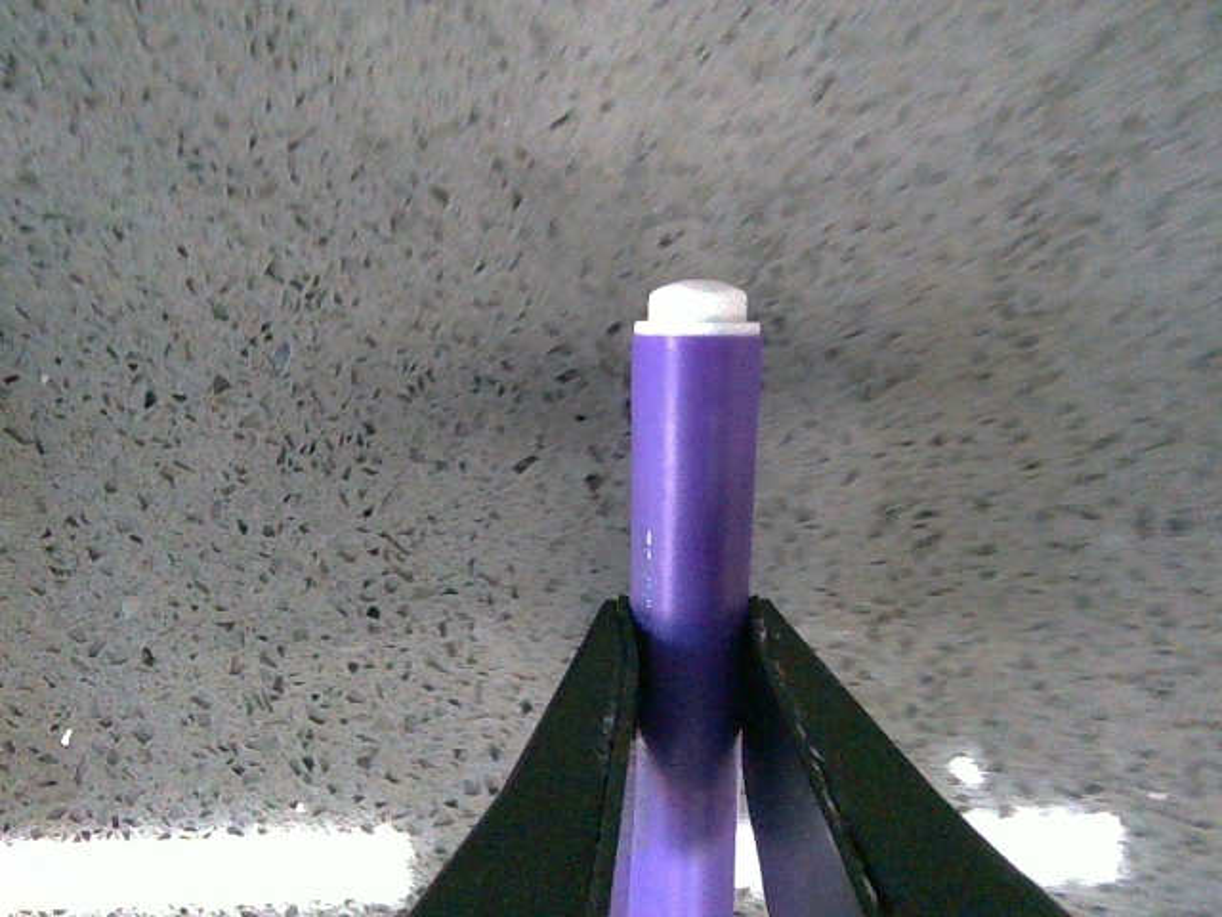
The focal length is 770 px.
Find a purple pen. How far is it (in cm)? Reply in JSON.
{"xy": [697, 352], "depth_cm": 8.6}
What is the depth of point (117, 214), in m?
0.112
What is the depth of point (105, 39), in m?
0.111
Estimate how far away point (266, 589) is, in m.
0.117
